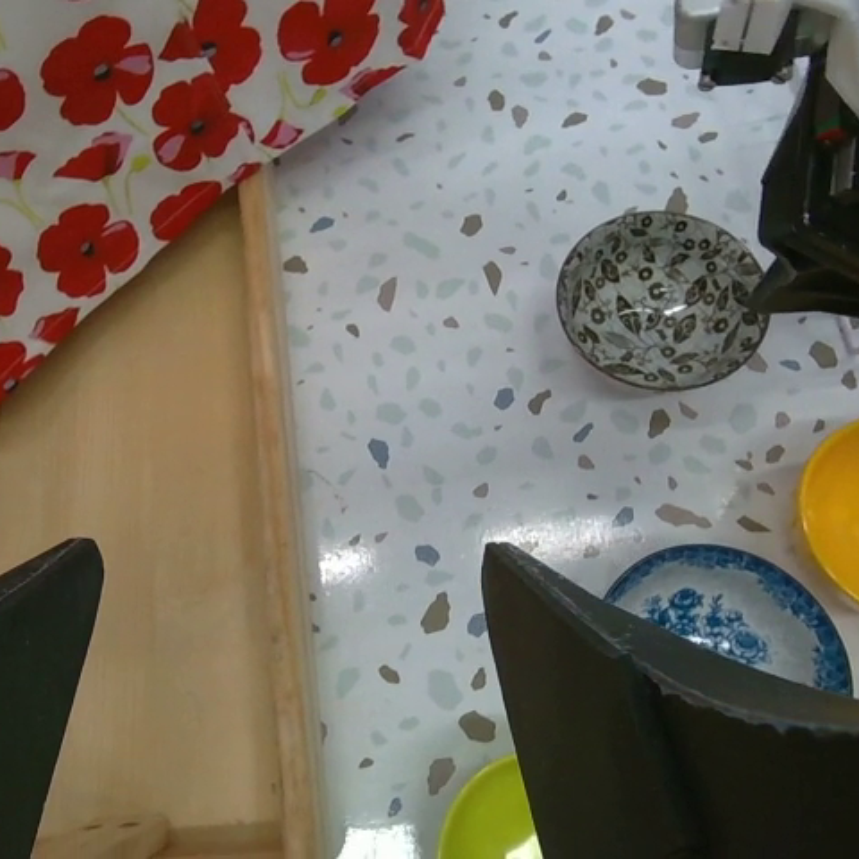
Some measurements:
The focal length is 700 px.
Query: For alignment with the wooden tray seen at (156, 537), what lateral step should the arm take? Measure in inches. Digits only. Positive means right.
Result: -4.1
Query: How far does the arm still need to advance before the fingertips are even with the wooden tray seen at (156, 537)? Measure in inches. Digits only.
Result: 7.0
